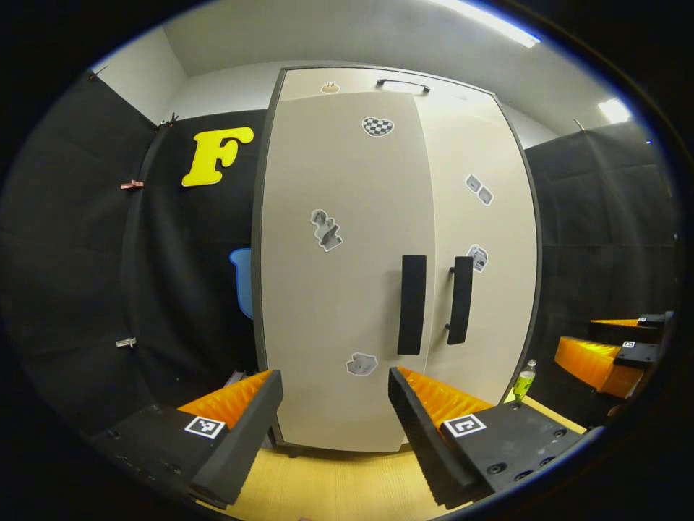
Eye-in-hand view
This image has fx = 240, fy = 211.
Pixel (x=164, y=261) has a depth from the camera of 69 centimeters.
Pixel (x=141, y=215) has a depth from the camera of 62 centimeters.
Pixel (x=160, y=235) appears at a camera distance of 68 centimeters.
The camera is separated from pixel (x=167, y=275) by 70 centimeters.
